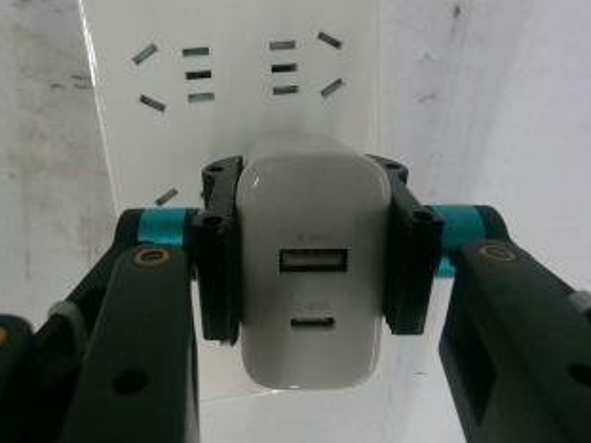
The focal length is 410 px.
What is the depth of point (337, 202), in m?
0.083
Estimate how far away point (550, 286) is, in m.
0.064
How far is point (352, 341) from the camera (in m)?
0.092
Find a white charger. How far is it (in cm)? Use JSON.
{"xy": [314, 189], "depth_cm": 8.3}
